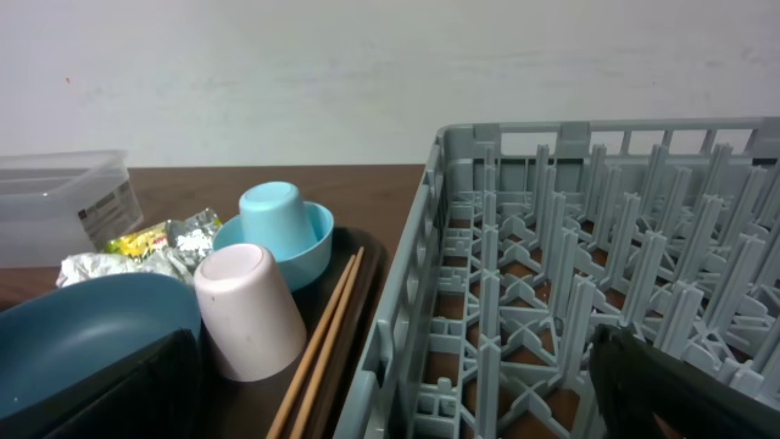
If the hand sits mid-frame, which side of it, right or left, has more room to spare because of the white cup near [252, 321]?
Right

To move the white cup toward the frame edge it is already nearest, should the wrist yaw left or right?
Right

